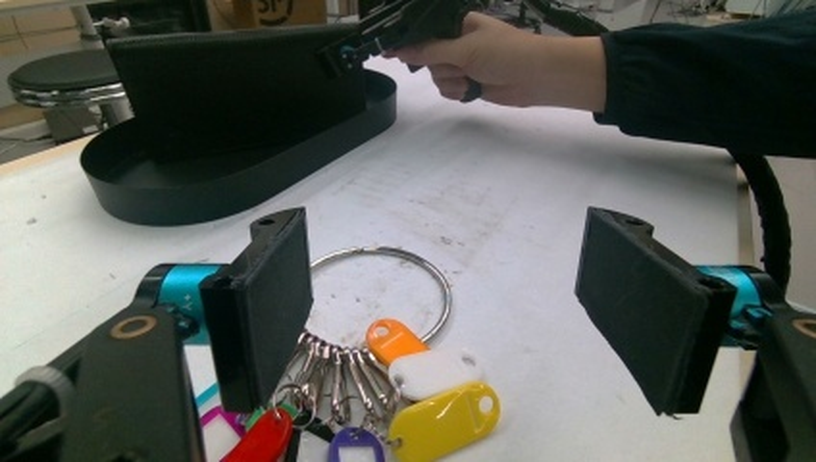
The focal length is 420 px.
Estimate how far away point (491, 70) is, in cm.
36.2
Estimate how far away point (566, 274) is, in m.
0.25
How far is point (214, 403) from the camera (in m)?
0.18
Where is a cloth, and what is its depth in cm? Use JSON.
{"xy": [713, 85], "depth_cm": 31.7}
